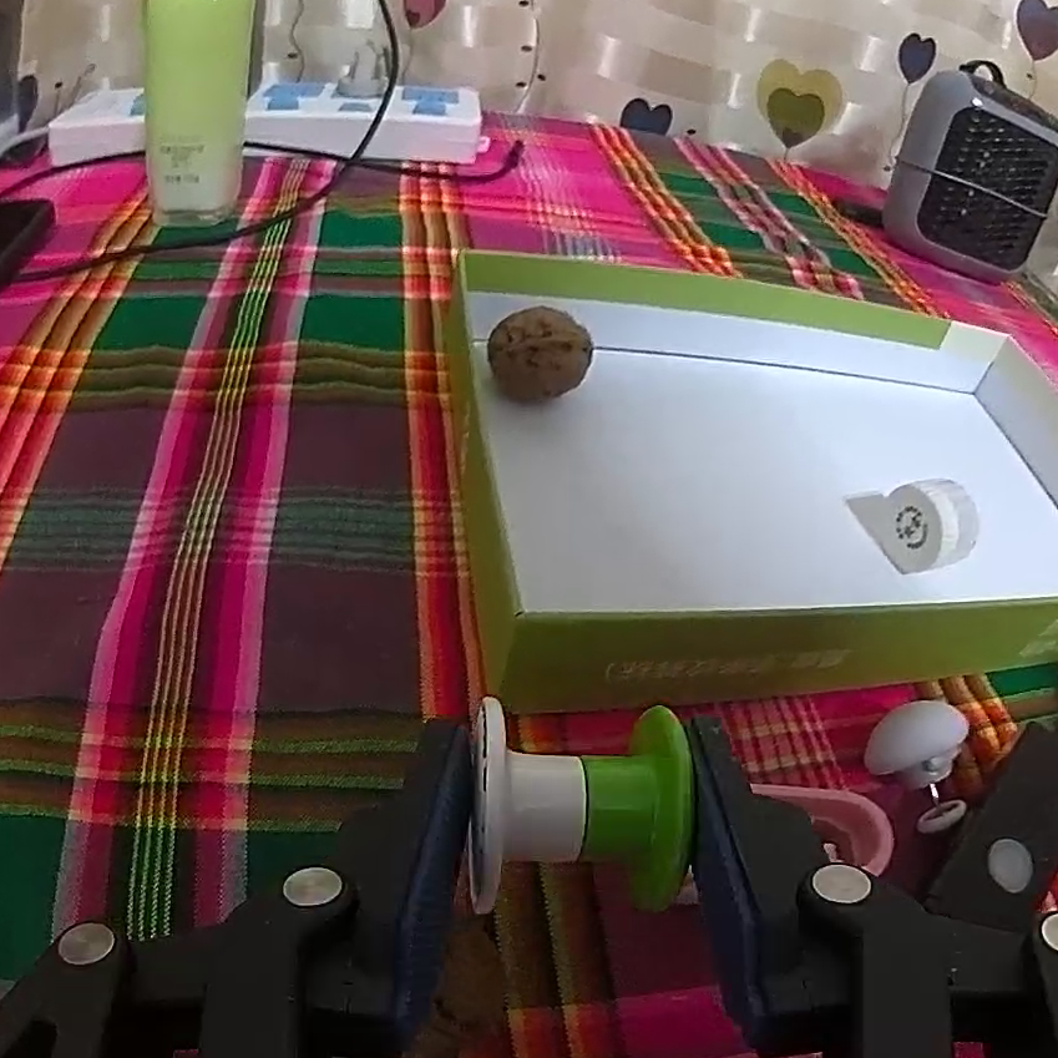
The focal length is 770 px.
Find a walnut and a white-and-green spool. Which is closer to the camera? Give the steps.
Walnut: at (538, 353), depth ≈ 22.7 cm
White-and-green spool: at (582, 810), depth ≈ 10.6 cm
Comparison: 10.6 < 22.7
Closer to the camera: white-and-green spool
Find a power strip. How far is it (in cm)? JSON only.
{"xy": [324, 116], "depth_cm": 35.0}
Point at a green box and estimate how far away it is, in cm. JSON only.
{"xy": [823, 652], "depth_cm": 17.1}
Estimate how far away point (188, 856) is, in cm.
12.6
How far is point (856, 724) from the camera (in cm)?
18.1
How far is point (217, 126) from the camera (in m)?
0.265
